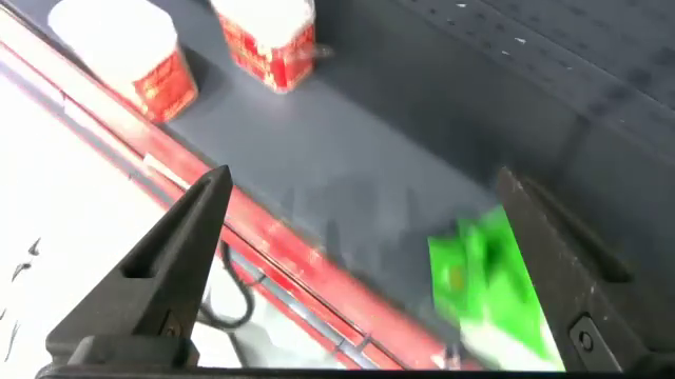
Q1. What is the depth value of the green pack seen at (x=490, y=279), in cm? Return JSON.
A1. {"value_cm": 19.0}

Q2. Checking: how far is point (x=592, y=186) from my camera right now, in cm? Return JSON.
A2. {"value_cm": 34.2}

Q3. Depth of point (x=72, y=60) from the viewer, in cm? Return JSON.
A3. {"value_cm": 37.7}

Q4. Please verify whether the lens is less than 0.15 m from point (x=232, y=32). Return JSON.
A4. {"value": false}

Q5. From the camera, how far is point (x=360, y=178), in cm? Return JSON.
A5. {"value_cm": 32.6}

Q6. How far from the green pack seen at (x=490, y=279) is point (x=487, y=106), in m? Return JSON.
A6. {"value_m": 0.239}

